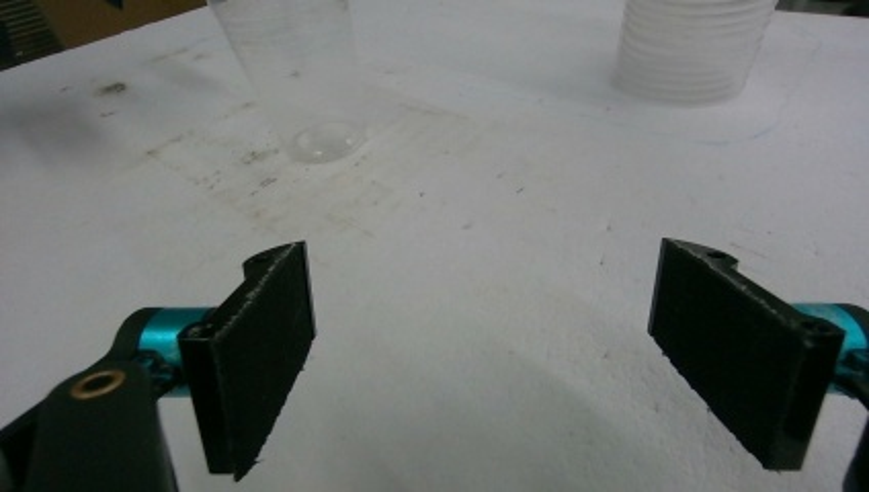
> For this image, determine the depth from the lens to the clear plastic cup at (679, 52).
8.7 in
